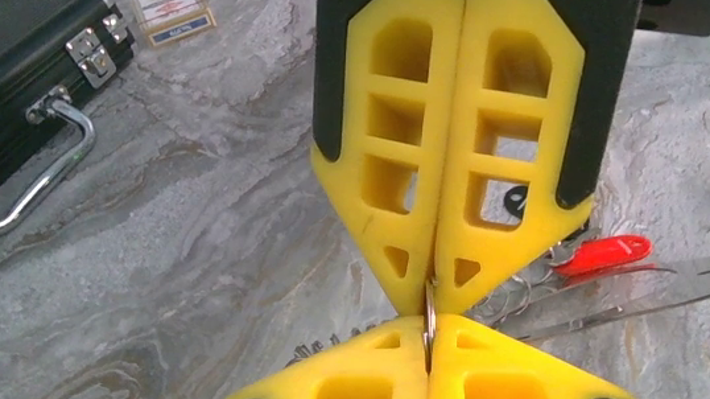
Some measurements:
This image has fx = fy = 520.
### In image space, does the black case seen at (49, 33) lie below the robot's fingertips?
no

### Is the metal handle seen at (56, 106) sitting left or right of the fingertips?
left

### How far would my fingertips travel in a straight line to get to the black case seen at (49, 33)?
approx. 40.0 centimeters

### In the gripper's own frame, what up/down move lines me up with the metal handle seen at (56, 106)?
down 5.3 centimeters

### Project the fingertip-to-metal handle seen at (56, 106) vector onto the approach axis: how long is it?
approx. 26.6 centimeters

